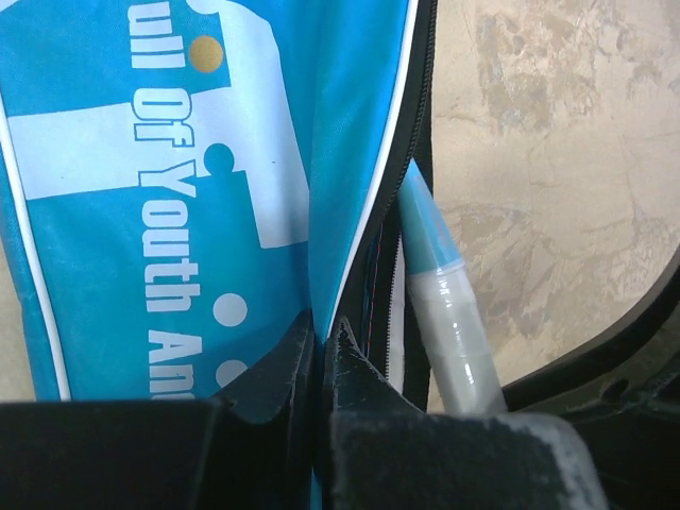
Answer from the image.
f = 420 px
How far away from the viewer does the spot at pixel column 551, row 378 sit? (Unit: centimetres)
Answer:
That's 15.9 centimetres.
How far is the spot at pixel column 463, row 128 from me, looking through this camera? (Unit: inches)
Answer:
Approximately 10.4 inches.
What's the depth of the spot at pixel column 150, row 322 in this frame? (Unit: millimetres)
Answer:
Close to 162 millimetres.
